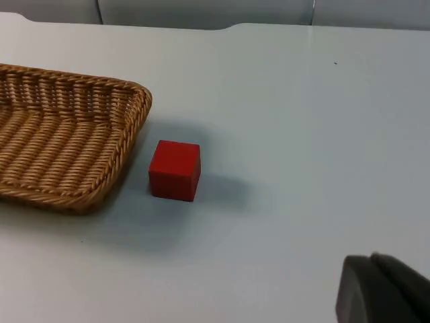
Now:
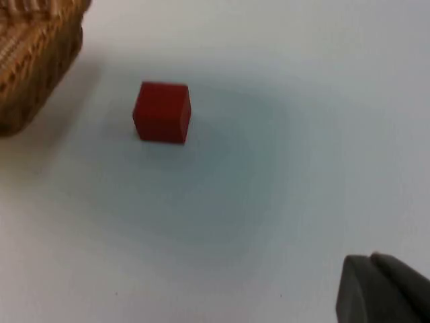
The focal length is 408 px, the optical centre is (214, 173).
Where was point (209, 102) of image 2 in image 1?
[217, 164]
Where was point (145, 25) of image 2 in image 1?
[162, 97]
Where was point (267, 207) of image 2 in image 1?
[270, 261]
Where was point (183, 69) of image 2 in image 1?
[195, 135]
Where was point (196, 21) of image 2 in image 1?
[207, 96]
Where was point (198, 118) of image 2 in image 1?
[207, 178]
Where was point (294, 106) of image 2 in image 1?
[295, 171]
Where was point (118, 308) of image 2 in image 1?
out of view
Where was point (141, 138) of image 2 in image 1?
[153, 193]
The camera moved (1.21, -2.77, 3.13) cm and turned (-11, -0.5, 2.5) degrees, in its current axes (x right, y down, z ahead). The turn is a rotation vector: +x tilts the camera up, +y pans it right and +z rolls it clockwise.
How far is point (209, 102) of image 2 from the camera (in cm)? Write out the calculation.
In image 1: (217, 164)
Lens distortion: small
Corrected for the turn = (217, 164) rotated by (11, 0.5, -2.5) degrees = (219, 84)
Shift in y = 84 - 102 = -18 px
Pixels from centre = 84 - 173 = -89 px
Depth = (focal length * move down - pixels from centre * move ahead) / shift = (408 * (-2.77) - (-89) * 3.13) / (-18) = (-1130.16 - (-278.57)) / (-18) = -851.59 / (-18) = 47.3 cm
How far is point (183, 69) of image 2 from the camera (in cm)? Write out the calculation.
In image 1: (195, 135)
Lens distortion: small
Corrected for the turn = (195, 135) rotated by (11, 0.5, -2.5) degrees = (194, 54)
Shift in y = 54 - 69 = -15 px
Pixels from centre = 54 - 173 = -119 px
Depth = (focal length * move down - pixels from centre * move ahead) / shift = (408 * (-2.77) - (-119) * 3.13) / (-15) = (-1130.16 - (-372.47)) / (-15) = -757.69 / (-15) = 50.5 cm
